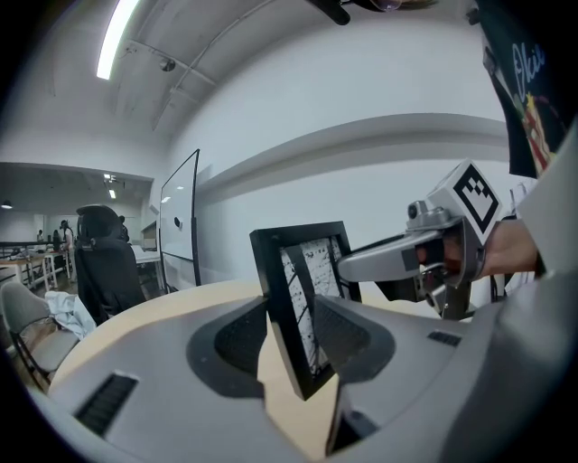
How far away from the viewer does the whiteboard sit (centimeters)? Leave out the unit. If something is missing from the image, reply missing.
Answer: 104.4
